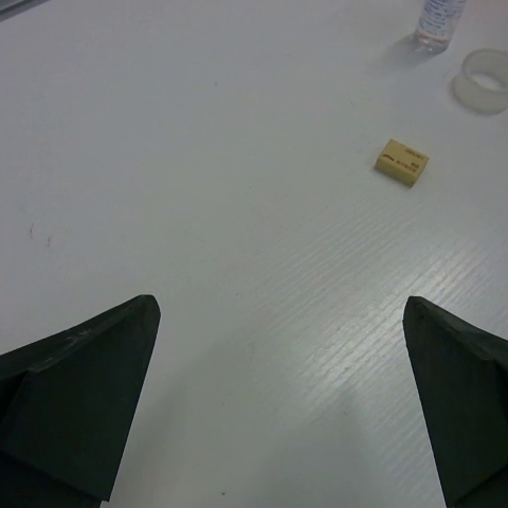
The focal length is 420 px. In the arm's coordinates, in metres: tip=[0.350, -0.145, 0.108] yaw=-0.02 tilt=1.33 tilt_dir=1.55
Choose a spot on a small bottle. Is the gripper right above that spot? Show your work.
Small bottle: at (441, 15)
Spot straight below the gripper: (287, 365)
Error right in the image: about 0.124 m
Error up in the image: about 0.266 m
Image right, in the arm's axes = (cos(yaw), sin(yaw)) = (cos(-0.02), sin(-0.02)) = (1.000, -0.020)
Image up, in the arm's axes = (-sin(yaw), cos(yaw)) = (0.020, 1.000)
Move = error right * image right + error up * image up = 0.124 * (1.000, -0.020) + 0.266 * (0.020, 1.000) = (0.129, 0.264) m
Goal = tip + move = (0.350, -0.145) + (0.129, 0.264) = (0.479, 0.119) m
Length of the move = sqrt(0.129^2 + 0.264^2) = 0.294 m
Lined up (within 0.02 m)? 0.294 >= 0.02, so no
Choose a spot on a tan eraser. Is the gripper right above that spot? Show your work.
Tan eraser: at (399, 161)
Spot straight below the gripper: (287, 365)
Error right in the image: about 0.080 m
Error up in the image: about 0.140 m
Image right, in the arm's axes = (cos(yaw), sin(yaw)) = (cos(-0.02), sin(-0.02)) = (1.000, -0.020)
Image up, in the arm's axes = (-sin(yaw), cos(yaw)) = (0.020, 1.000)
Move = error right * image right + error up * image up = 0.080 * (1.000, -0.020) + 0.140 * (0.020, 1.000) = (0.083, 0.138) m
Goal = tip + move = (0.350, -0.145) + (0.083, 0.138) = (0.433, -0.007) m
Length of the move = sqrt(0.083^2 + 0.138^2) = 0.161 m
Lined up (within 0.02 m)? 0.161 >= 0.02, so no
